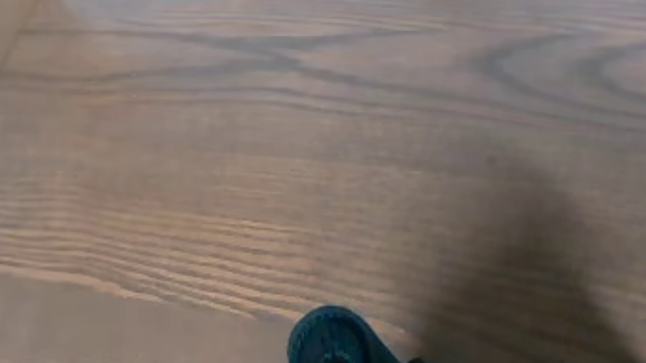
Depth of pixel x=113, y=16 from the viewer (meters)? Around 0.691 meters.
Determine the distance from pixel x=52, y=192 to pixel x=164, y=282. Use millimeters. Around 164 millimeters.
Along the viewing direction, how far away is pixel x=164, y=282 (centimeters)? Around 51.2 centimeters.
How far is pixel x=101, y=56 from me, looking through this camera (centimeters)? Around 66.2 centimeters.
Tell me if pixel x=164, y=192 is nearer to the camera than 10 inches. No.
